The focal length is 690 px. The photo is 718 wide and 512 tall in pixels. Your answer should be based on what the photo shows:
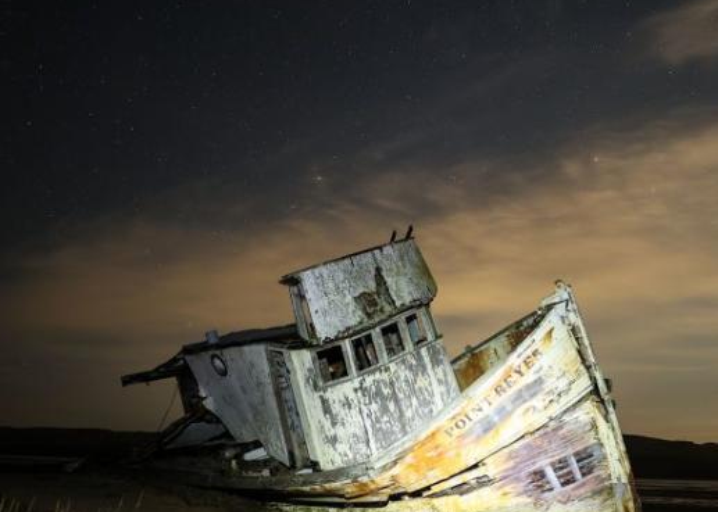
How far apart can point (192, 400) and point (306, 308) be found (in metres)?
6.19

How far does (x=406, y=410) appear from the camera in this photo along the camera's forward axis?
11861mm

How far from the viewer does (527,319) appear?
41.9 ft

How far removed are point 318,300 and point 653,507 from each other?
33.9ft

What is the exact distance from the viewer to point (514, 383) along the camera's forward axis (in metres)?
9.73

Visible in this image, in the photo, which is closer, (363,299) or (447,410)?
(447,410)

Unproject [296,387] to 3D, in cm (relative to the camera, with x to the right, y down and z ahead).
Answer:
(-98, 220, 1168)

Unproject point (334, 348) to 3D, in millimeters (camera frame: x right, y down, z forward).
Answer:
(-386, 1622, 12013)

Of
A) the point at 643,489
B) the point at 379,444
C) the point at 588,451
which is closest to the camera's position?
the point at 588,451

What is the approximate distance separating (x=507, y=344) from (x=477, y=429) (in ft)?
14.2

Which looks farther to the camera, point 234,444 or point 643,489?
point 643,489

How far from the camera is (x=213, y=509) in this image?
40.4ft

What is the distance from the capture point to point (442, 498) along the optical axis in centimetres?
1022

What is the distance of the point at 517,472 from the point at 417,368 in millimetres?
2817

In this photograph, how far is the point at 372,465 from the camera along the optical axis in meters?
10.3

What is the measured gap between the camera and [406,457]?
10.2m

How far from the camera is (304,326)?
11.5m

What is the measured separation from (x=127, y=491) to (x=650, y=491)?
47.5ft

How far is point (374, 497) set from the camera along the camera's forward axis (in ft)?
34.9

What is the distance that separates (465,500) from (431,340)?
305cm

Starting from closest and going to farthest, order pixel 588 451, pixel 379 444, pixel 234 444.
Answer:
1. pixel 588 451
2. pixel 379 444
3. pixel 234 444

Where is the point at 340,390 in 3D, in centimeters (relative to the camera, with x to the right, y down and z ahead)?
(-25, 224, 1161)

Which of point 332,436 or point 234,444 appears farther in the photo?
point 234,444
